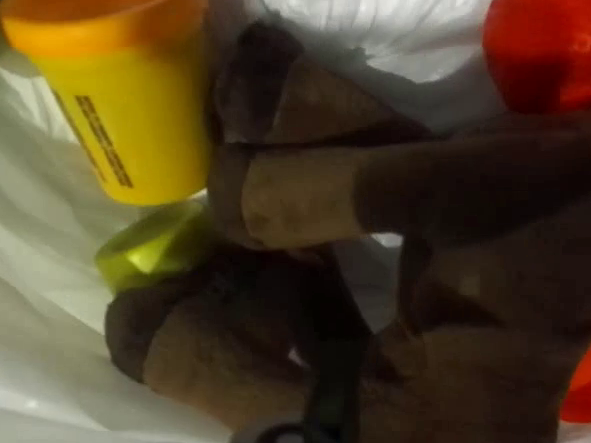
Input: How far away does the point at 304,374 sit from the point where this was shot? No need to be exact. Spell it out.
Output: Two hundred one millimetres
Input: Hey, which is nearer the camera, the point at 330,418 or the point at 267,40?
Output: The point at 330,418
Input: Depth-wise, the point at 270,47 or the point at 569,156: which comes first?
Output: The point at 569,156
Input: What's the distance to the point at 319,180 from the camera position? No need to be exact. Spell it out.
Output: One hundred ninety-two millimetres
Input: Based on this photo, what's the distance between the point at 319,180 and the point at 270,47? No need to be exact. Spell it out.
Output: Forty-four millimetres
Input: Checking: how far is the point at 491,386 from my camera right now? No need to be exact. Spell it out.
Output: One hundred seventy millimetres
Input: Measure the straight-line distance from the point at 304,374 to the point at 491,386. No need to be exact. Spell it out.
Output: Fifty-four millimetres
